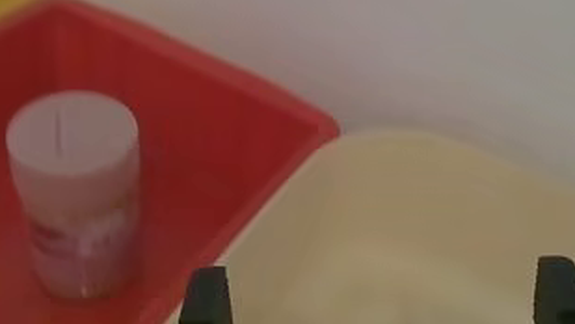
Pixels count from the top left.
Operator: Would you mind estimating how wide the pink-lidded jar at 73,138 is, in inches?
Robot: ~1.8 inches
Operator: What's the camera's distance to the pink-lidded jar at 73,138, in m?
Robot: ~0.287 meters
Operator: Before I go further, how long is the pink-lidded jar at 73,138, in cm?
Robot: ~8.9 centimeters
